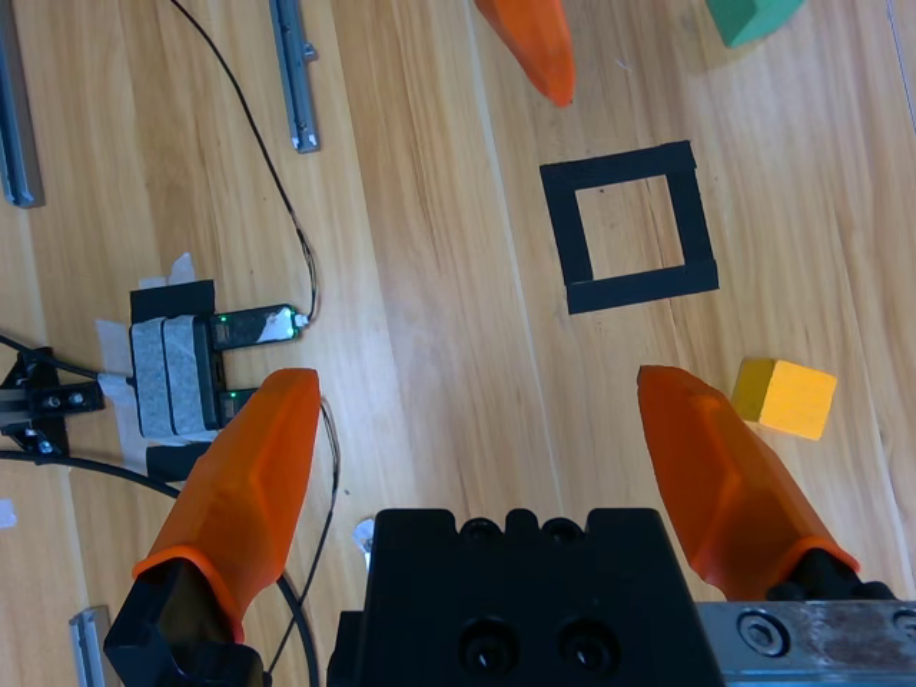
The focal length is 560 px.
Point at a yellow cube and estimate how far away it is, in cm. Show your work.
Location: (783, 397)
Edges: (773, 430), (792, 362)
Apparent size = √((792 − 773)² + (430 − 362)²) = 71 px
Real size ≈ 4.2 cm
Distance = focal length × real size ÷ apparent size = 560 × 4.2 ÷ 71 = 33.1 cm
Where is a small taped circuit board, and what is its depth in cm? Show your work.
Location: (216, 337)
Edges: (213, 333), (308, 319)
Apparent size = √((308 − 213)² + (333 − 319)²) = 96 px
Real size ≈ 6.3 cm
Distance = focal length × real size ÷ apparent size = 560 × 6.3 ÷ 96 = 36.8 cm
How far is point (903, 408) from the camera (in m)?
0.369
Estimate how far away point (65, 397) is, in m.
0.357
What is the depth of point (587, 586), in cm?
7.1
